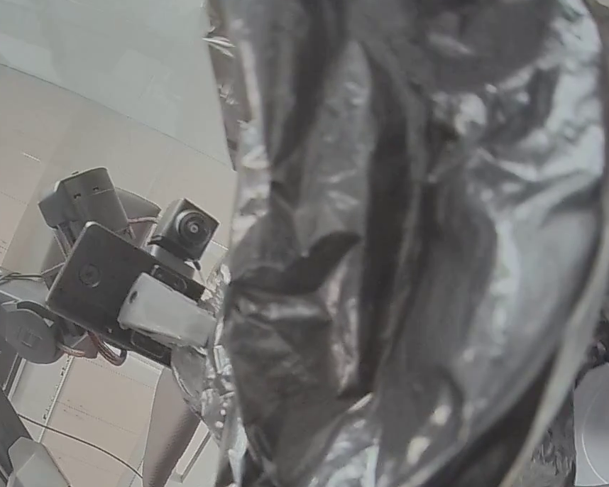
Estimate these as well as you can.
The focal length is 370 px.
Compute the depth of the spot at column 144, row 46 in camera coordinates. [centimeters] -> I'd estimate 96.3 cm.
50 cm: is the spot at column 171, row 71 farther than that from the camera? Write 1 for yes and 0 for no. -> 1
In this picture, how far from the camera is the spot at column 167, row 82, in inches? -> The spot at column 167, row 82 sits about 38.7 in away.
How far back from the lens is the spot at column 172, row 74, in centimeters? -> It's about 99.0 cm away.
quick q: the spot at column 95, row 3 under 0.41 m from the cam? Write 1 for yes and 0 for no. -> 0
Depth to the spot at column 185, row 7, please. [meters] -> Depth: 1.025 m.
